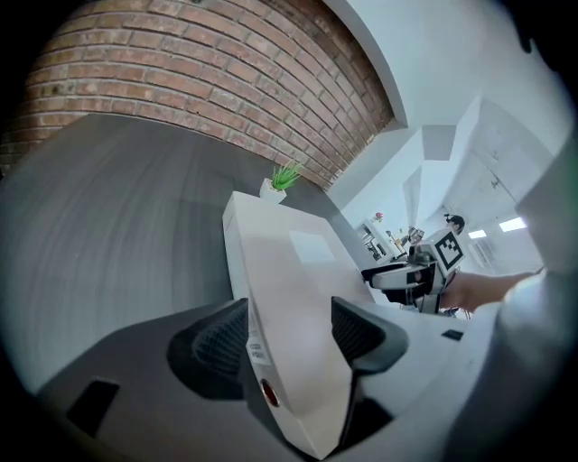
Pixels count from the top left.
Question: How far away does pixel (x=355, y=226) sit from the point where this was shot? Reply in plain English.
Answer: It's roughly 1163 mm from the lens.

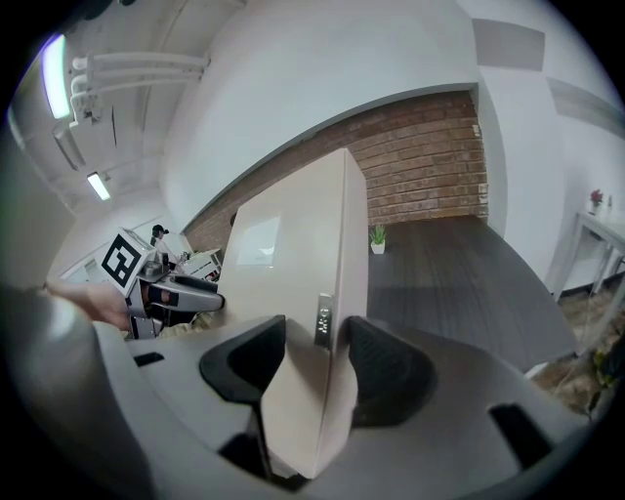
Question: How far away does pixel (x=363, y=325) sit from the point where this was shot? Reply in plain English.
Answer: It's roughly 74 mm from the lens.

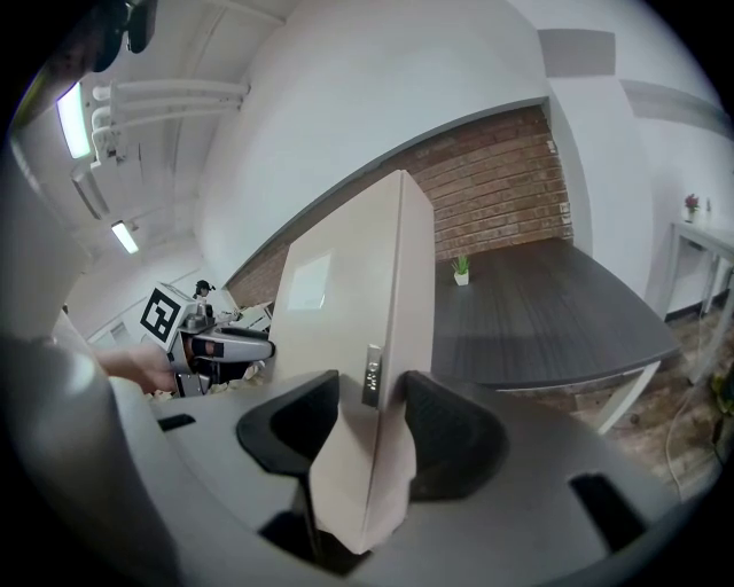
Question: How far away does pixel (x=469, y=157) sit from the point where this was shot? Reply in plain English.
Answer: It's roughly 683 mm from the lens.

